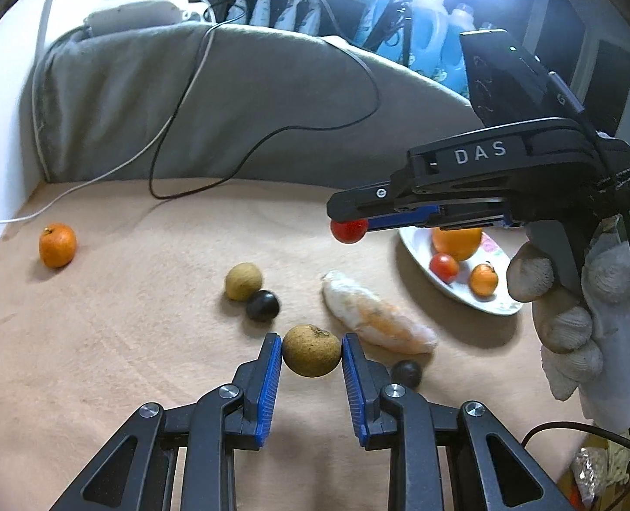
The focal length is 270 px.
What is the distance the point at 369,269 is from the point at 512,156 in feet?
0.621

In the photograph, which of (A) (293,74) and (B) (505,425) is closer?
(B) (505,425)

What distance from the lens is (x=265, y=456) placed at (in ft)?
0.372

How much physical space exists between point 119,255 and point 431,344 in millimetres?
264

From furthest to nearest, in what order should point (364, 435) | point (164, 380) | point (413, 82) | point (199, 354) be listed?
point (413, 82) > point (199, 354) > point (164, 380) > point (364, 435)

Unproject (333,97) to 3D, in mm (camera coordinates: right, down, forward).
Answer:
(21, -182, 270)

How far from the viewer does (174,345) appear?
5.82 inches

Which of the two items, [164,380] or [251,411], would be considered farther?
[164,380]

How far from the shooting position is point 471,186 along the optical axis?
3.56 inches

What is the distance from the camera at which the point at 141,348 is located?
13.8 centimetres

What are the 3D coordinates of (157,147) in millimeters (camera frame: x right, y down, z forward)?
(-184, -131, 258)

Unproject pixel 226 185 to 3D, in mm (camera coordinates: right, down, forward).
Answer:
(-104, -85, 300)

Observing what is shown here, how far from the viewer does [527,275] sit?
109mm

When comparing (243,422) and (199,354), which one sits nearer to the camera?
(243,422)

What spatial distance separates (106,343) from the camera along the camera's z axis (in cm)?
13.0

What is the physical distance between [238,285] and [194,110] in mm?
210

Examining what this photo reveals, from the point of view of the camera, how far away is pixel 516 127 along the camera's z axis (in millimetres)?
68

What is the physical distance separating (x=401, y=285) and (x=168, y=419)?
226 millimetres

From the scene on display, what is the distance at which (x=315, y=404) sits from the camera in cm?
14.5

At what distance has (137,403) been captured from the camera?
112 millimetres

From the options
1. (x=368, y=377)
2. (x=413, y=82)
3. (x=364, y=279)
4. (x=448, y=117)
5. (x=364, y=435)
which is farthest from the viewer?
(x=448, y=117)

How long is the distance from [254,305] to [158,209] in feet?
0.524

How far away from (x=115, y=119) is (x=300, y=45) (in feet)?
0.722
